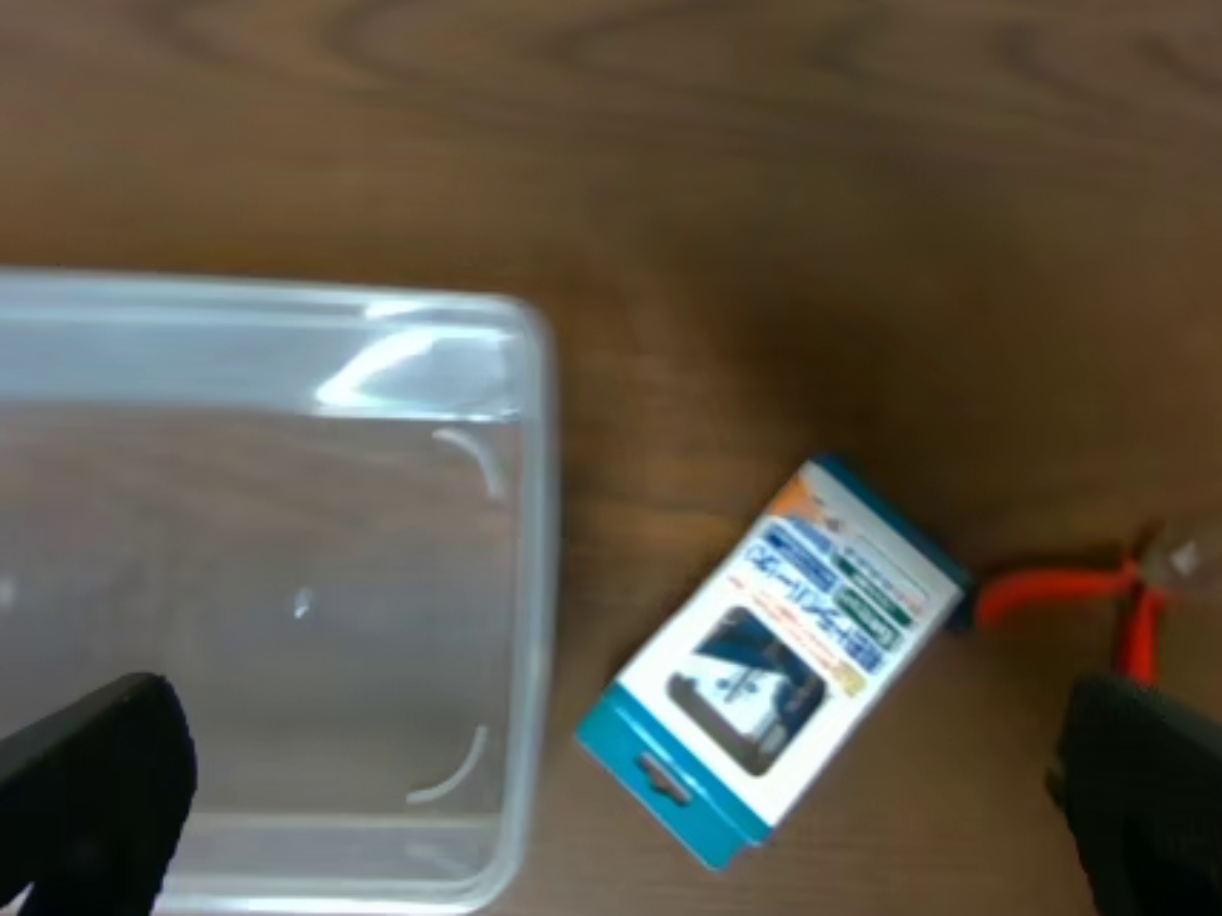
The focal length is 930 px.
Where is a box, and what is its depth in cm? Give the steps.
Position in the image: (725, 714)
Edges: (648, 805), (900, 520)
Span in pixels = √((900 - 648)² + (805 - 520)²) = 380 px
True span ≈ 14.7 cm
Distance from the camera = focal length · true span / span in pixels = 930 · 14.7 / 380 = 36.0 cm
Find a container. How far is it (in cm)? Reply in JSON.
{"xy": [64, 479], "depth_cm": 38.3}
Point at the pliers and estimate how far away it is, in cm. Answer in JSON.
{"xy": [1166, 559], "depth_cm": 38.5}
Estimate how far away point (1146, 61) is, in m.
0.46
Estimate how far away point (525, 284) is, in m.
0.42
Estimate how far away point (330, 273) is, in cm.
41.6
